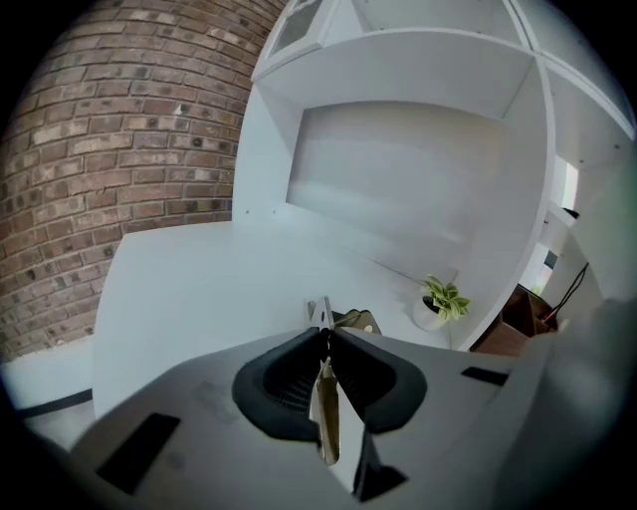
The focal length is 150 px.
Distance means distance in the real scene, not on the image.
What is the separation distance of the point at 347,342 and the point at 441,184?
0.521 meters

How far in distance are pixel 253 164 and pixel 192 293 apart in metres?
0.469

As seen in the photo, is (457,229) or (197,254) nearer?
(197,254)

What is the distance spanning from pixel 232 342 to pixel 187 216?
1.882 ft

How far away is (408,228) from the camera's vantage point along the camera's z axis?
0.453 metres

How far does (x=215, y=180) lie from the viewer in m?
0.483

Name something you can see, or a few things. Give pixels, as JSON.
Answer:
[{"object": "clip", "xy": [319, 313]}]

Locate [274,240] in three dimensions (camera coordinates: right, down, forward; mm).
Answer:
(-132, -39, 409)

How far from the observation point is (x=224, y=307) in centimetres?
17.2

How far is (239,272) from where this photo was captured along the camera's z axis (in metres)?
0.247

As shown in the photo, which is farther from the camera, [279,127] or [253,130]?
[279,127]

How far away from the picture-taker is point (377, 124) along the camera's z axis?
1.369ft

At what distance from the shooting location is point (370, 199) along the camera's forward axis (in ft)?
1.663

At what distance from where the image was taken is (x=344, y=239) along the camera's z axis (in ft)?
1.594

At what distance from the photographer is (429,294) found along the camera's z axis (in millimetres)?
251

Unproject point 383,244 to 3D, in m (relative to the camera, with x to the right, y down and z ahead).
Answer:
(0.181, -0.029, 0.417)

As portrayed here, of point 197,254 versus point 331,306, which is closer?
point 331,306

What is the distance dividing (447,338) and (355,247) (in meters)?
0.338
